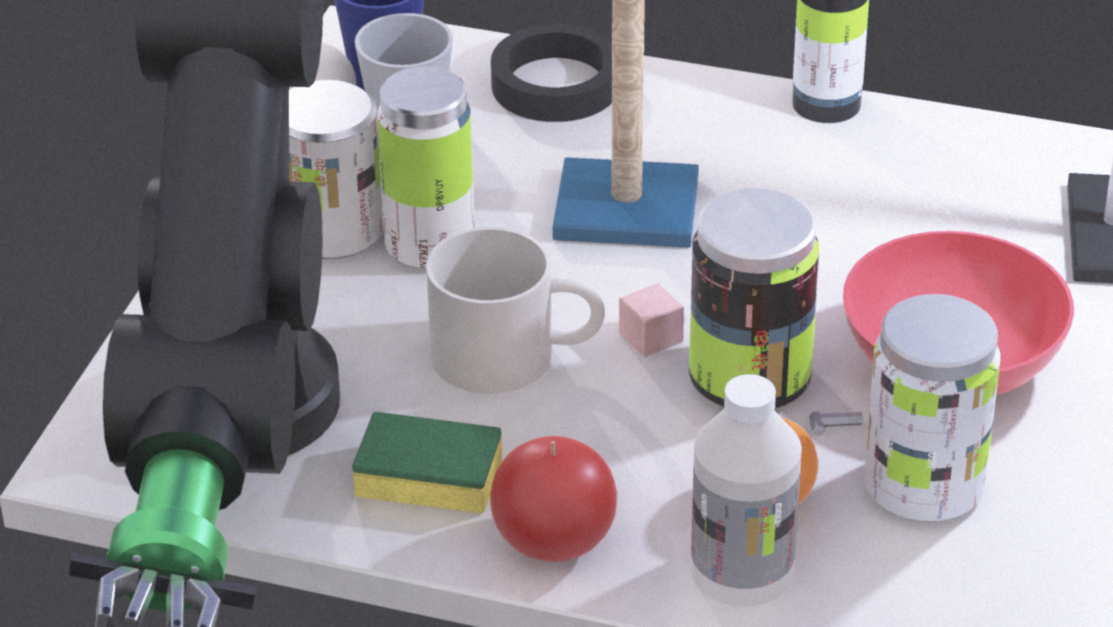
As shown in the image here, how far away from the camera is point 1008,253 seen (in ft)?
6.39

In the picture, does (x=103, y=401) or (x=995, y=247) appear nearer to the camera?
(x=103, y=401)

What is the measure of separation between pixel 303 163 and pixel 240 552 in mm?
311

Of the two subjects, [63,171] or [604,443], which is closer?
[604,443]

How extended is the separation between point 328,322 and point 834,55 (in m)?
0.44

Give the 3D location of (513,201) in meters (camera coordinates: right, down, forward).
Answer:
(-0.031, -0.082, 2.080)

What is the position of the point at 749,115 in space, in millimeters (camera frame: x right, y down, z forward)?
(148, -152, 2164)

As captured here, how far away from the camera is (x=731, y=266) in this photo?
181.8 cm

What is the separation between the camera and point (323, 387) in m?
1.86

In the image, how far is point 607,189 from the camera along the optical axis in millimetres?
2066

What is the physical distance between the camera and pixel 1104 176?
207.4cm

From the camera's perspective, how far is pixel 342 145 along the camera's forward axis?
1.96 metres

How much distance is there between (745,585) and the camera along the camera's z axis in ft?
5.70

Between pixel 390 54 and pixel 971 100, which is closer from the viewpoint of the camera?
pixel 390 54

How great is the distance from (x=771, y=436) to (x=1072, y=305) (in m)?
0.31

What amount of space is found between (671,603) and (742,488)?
106mm

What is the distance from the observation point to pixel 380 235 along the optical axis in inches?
80.37

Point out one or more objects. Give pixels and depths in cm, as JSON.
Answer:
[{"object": "cube", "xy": [651, 320], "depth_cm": 192.0}, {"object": "mug", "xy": [500, 328], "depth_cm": 187.5}]
